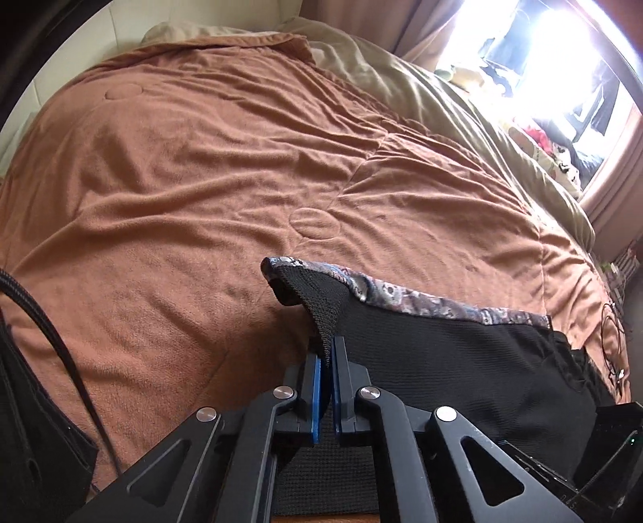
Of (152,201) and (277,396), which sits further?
(152,201)

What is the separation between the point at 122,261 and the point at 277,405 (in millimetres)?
202

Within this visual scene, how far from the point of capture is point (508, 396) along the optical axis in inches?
7.02

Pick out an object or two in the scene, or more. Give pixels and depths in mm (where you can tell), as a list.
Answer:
- rust-brown fleece bedspread (181, 181): 216 mm
- patterned paisley trim band (422, 302)

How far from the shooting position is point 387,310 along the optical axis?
0.712 feet

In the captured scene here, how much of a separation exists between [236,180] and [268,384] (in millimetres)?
213

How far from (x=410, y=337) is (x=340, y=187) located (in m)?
0.21

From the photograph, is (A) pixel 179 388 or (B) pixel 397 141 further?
(B) pixel 397 141

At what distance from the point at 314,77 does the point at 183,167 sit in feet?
1.34

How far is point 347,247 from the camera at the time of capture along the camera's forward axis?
0.25 meters

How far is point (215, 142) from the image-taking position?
244 mm

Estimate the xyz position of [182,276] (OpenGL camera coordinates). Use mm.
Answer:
(-117, 1, -182)

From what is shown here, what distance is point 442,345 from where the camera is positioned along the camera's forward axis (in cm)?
20.7

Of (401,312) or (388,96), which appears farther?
(388,96)

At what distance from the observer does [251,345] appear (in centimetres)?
17.1

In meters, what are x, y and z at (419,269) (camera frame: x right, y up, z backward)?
(0.110, 0.010, -0.267)

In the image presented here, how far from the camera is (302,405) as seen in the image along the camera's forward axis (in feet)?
0.24

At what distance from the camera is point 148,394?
0.12 meters
